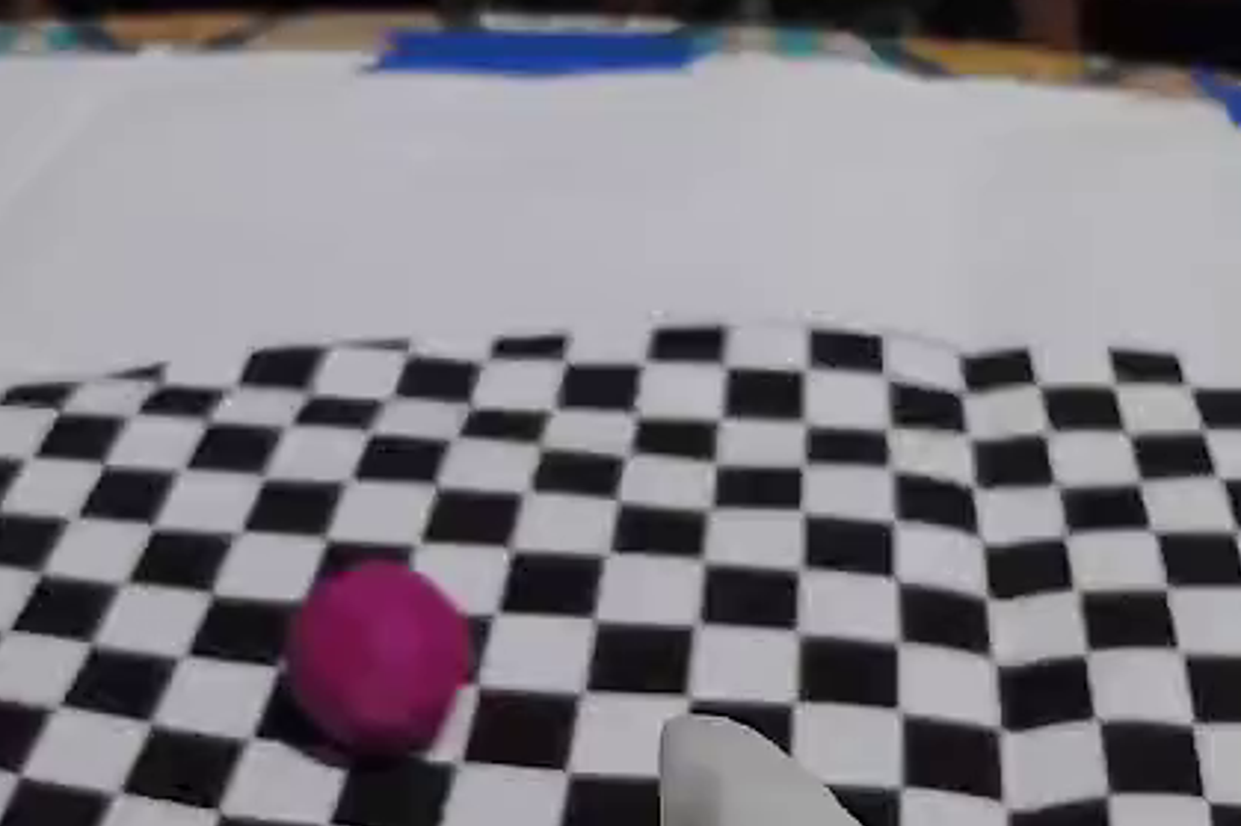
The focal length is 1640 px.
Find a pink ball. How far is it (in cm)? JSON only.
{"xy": [380, 640], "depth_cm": 28.0}
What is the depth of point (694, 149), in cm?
50.5
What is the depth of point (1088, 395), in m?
0.383
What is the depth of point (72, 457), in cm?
37.6
